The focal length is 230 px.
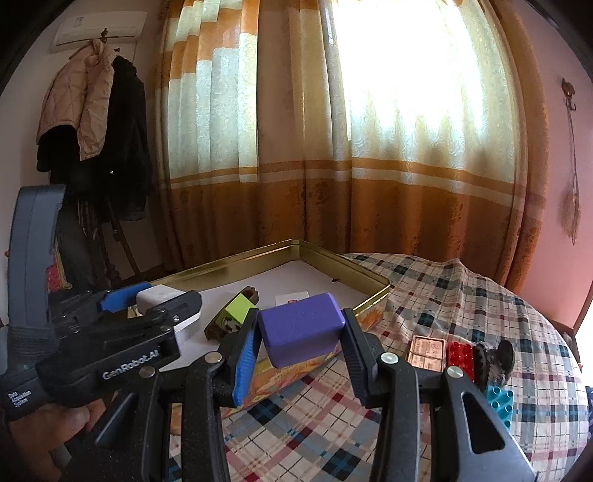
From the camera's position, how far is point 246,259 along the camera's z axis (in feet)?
1.129

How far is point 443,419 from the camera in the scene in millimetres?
47

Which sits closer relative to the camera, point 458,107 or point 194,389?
point 194,389

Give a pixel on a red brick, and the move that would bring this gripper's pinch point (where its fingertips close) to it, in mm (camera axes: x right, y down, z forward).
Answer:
[460,353], offset (165, 65, 46)

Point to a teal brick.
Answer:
(500,404)

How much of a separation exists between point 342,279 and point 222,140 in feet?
2.991

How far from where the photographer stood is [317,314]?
0.334 feet

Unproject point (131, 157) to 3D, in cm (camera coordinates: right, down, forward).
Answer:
(-85.6, -50.0, 85.0)

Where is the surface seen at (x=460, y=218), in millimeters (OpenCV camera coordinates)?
(446, -104, 511)

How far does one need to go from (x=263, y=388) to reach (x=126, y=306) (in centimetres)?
13.9

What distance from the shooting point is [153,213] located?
1430 mm

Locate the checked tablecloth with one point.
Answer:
[463, 296]

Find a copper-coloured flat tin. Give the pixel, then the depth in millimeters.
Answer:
[426, 352], 194 millimeters

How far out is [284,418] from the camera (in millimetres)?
158

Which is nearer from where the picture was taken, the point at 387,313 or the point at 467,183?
the point at 387,313

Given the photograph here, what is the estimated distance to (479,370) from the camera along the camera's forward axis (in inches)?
5.86

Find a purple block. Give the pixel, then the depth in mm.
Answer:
(302, 327), 97 mm

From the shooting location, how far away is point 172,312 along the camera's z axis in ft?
0.424

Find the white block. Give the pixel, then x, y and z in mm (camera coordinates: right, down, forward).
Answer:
(159, 296), at (-111, 33, 155)

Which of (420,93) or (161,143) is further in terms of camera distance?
(161,143)

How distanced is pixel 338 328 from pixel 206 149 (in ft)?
3.725

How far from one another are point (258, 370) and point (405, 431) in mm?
131

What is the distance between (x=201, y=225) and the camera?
1.216 metres
